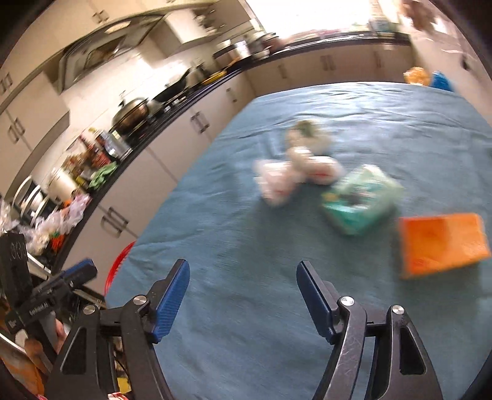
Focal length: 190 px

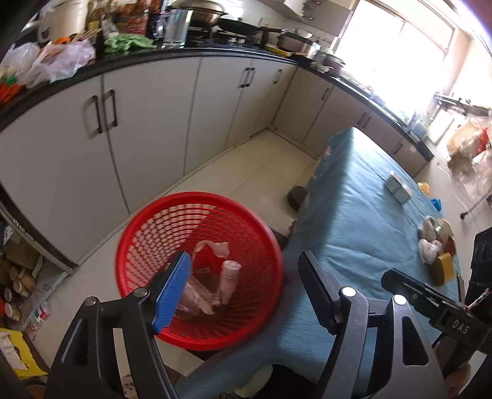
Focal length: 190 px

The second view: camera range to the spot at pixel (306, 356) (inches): 4.6
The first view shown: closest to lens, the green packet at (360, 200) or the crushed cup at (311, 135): green packet
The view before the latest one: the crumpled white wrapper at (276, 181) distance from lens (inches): 7.7
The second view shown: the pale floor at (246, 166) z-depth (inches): 53.2
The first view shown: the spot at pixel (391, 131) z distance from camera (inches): 7.8
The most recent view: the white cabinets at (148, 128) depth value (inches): 23.6
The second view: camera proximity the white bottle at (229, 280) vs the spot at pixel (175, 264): spot at pixel (175, 264)
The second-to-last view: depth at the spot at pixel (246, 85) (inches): 54.3
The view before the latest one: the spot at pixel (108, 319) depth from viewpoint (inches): 2.3
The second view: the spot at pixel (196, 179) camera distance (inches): 44.9
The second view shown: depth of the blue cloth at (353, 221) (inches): 9.1
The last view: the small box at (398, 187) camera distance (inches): 13.0
